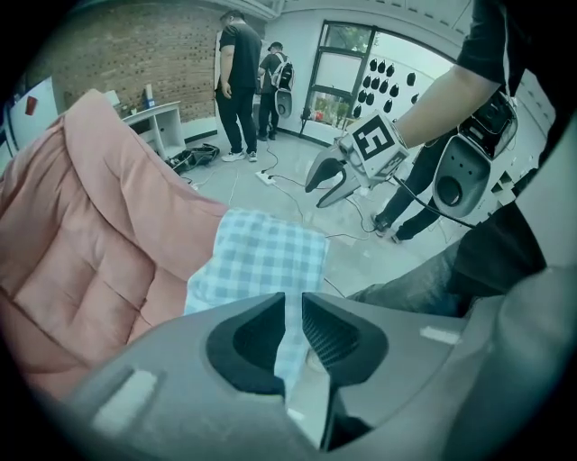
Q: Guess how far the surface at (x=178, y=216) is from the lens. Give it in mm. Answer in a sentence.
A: Seen from the camera, the surface at (x=178, y=216) lies at a depth of 181 mm.
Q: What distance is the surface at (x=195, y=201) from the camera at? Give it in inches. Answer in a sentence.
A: The estimated depth of the surface at (x=195, y=201) from the camera is 8.0 in.
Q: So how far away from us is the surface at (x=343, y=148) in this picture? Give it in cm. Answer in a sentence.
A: The surface at (x=343, y=148) has a depth from the camera of 20.8 cm.
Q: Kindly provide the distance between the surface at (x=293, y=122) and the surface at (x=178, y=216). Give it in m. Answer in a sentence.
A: The 3D distance between the surface at (x=293, y=122) and the surface at (x=178, y=216) comes to 3.103 m.
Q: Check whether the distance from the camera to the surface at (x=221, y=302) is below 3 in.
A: No.
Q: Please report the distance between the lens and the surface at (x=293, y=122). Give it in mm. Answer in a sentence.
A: The estimated depth of the surface at (x=293, y=122) from the camera is 2423 mm.
